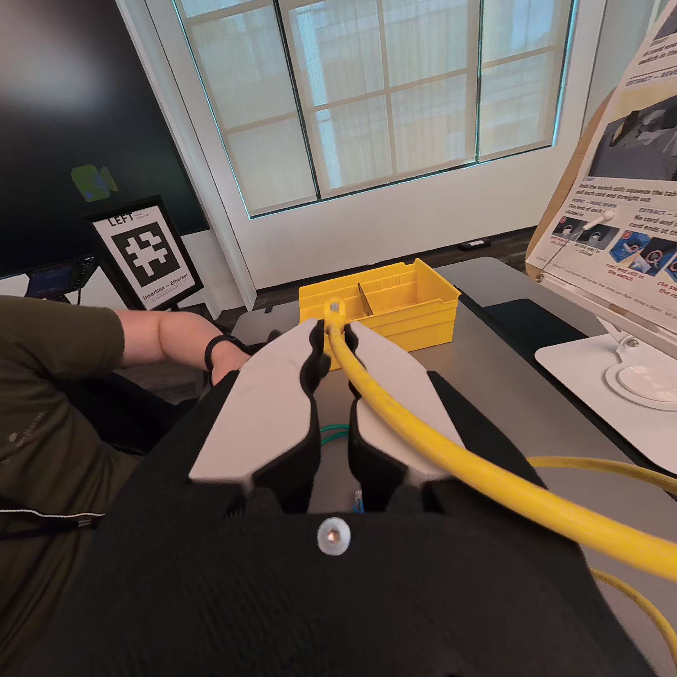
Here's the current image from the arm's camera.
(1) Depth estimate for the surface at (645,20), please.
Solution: Depth: 197.9 centimeters.
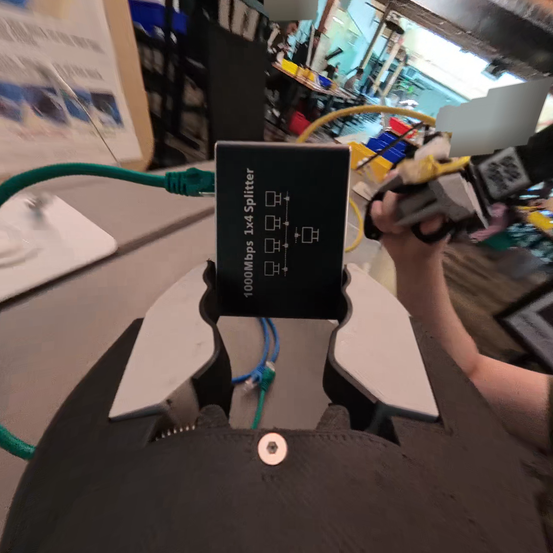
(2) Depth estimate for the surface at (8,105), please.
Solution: Depth: 20.9 centimeters.
